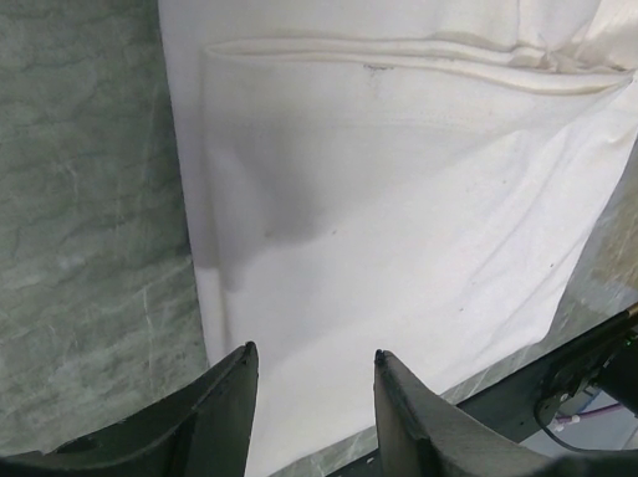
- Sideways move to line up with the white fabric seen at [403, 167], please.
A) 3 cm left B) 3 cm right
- B
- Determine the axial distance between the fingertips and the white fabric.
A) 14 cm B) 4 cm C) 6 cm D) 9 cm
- D
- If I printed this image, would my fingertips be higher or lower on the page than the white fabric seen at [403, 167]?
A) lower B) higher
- A
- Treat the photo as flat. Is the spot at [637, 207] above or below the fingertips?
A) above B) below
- A
